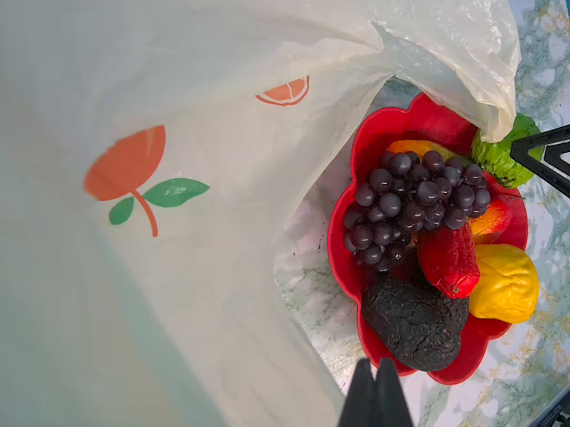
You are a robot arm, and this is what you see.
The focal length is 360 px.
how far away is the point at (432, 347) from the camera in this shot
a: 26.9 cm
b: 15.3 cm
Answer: a
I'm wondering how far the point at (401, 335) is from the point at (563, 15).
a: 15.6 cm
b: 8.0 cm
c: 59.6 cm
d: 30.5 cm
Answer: c
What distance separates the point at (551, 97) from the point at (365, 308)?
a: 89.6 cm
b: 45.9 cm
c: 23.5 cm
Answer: b
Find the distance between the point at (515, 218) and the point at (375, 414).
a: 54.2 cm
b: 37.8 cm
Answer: b
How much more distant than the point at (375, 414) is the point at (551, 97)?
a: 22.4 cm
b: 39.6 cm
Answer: b
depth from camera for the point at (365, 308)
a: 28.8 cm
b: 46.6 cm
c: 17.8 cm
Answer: a
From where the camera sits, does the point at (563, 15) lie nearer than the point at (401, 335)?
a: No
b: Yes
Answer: a
